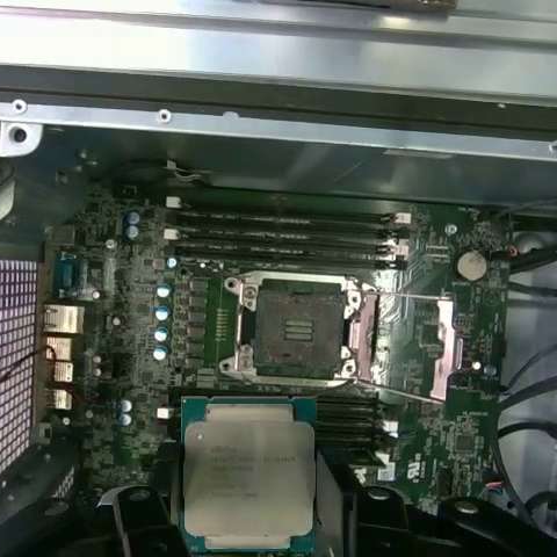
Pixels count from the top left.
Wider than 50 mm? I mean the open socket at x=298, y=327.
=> Yep.
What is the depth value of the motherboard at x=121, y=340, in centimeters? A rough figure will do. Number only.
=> 31
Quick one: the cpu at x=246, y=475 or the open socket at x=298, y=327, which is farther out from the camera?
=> open socket
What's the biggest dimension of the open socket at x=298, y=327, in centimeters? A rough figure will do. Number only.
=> 13
